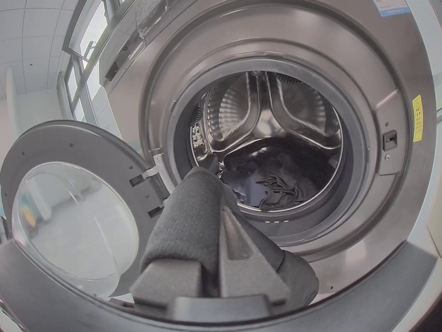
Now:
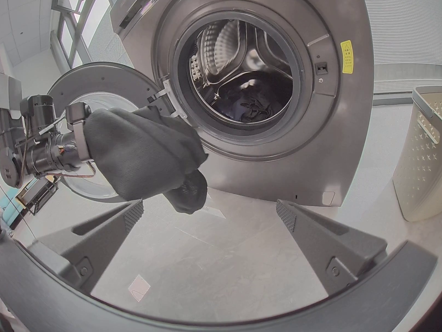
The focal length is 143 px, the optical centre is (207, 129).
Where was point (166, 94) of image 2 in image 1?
[158, 174]
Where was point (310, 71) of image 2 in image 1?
[374, 144]
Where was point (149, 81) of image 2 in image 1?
[134, 155]
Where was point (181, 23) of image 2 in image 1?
[180, 77]
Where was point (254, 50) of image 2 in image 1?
[267, 112]
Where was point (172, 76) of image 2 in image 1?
[165, 149]
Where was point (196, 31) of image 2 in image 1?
[204, 88]
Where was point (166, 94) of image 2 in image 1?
[157, 174]
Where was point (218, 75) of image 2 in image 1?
[224, 141]
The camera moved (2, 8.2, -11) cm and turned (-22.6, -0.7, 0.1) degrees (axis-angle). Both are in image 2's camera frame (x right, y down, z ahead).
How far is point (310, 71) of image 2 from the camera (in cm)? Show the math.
Same point in image 1: (374, 144)
Lens distortion: too large to triangulate
Depth ≈ 21.4 cm
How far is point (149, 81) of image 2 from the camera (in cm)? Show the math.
Same point in image 1: (134, 155)
Lens distortion: too large to triangulate
Depth ≈ 38.5 cm
